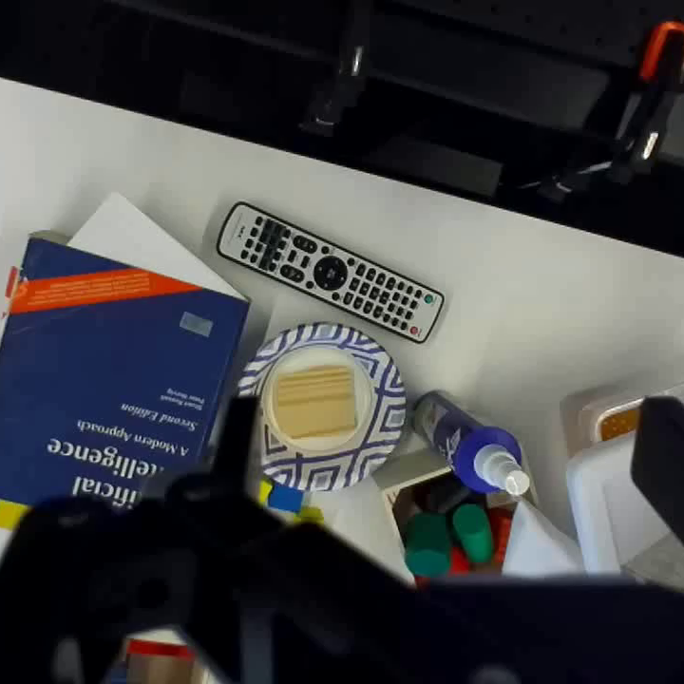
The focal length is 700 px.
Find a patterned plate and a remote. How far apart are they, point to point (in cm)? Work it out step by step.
Patterned plate: pixel (319, 475), depth ≈ 62.7 cm
Remote: pixel (330, 272), depth ≈ 60.6 cm
Offset in the image plane ≈ 18.1 cm
Depth offset = 62.7 − 60.6 = 2.1 cm
Distance = √(offset in the image plane² + depth offset²) = √(18.1² + 2.1²) = 18.2 cm
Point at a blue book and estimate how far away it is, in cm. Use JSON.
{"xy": [109, 381], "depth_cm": 56.8}
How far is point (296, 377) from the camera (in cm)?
63.3
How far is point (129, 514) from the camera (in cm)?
11.8
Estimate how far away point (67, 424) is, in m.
0.567
